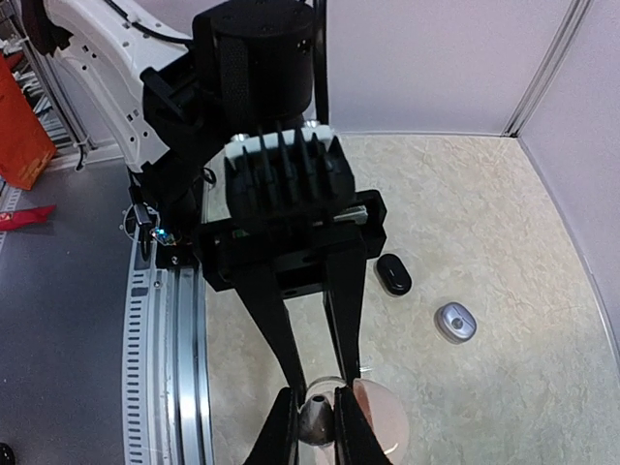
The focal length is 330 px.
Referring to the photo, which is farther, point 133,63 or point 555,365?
point 555,365

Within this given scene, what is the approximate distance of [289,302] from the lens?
45.7 centimetres

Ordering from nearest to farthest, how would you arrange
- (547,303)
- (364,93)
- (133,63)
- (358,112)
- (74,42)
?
(133,63), (74,42), (547,303), (364,93), (358,112)

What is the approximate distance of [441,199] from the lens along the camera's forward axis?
570 mm

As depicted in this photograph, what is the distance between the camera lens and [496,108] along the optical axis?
668 millimetres

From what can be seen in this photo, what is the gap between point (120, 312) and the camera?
0.429 m

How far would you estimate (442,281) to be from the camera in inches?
19.11

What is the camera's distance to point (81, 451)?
31.4 cm

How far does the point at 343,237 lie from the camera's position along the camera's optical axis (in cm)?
15.3

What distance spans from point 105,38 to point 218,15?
0.466 feet

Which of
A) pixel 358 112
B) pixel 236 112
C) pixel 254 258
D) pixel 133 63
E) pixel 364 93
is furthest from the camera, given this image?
pixel 358 112

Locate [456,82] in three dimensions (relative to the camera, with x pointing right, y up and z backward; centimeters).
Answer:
(30.5, 31.1, -60.1)

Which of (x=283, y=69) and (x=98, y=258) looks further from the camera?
(x=98, y=258)

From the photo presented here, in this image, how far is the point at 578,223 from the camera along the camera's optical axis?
550 millimetres

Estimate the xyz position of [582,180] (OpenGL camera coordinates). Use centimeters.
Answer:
(57.0, 10.6, -52.6)

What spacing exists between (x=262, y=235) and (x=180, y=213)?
0.332m

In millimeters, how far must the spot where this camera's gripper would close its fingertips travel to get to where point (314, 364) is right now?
343

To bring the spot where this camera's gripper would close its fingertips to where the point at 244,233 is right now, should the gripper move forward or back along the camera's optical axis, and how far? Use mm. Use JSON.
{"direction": "forward", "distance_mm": 62}

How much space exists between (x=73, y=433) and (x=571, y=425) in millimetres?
764

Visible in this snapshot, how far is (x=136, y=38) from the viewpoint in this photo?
0.214 meters

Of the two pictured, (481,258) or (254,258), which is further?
(481,258)

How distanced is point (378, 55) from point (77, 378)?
72.8cm

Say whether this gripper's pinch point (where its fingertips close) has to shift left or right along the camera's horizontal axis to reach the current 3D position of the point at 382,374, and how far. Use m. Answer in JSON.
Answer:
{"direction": "right", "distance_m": 0.094}

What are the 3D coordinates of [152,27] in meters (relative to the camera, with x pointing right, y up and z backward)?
(-0.136, 0.174, -0.223)

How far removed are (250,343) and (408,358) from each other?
218mm

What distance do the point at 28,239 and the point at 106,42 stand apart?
490 mm

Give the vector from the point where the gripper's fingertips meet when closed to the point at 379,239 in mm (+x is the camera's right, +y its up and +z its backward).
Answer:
(36, 48, -84)
